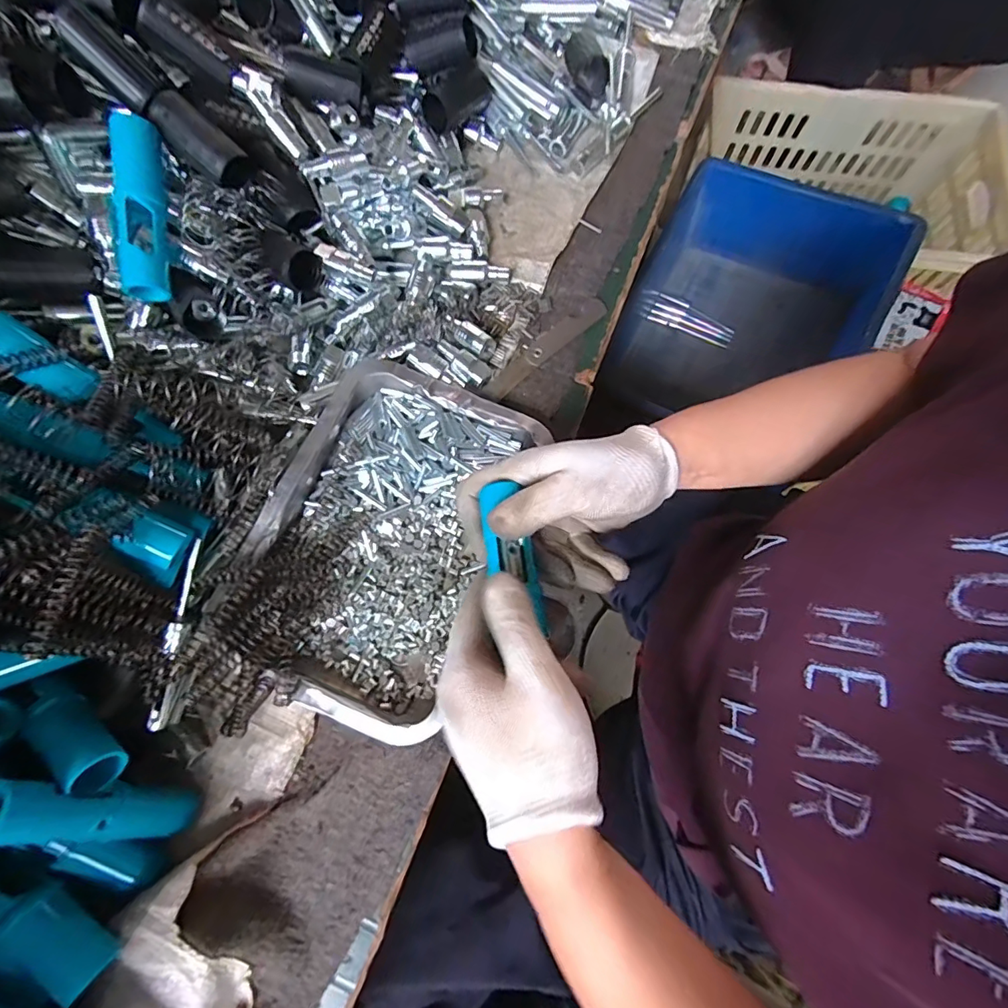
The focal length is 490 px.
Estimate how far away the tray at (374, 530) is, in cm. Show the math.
Endpoints: (442, 382), (314, 712)
Real size ≈ 26.9 cm
Size in the image = √((442 − 314)² + (712 − 382)²) = 354 px
Depth = focal length × real size / size in the image = 490 × 26.9 / 354 = 37.2 cm
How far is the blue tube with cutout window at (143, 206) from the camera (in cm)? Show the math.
Endpoints: (135, 114), (144, 303)
Real size ≈ 13.5 cm
Size in the image = √((144 − 135)² + (303 − 114)²) = 189 px
Depth = focal length × real size / size in the image = 490 × 13.5 / 189 = 35.0 cm
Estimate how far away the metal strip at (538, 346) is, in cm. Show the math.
Endpoints: (484, 396), (601, 301)
Real size ≈ 13.4 cm
Size in the image = √((601 − 484)² + (396 − 301)²) = 151 px
Depth = focal length × real size / size in the image = 490 × 13.4 / 151 = 43.5 cm
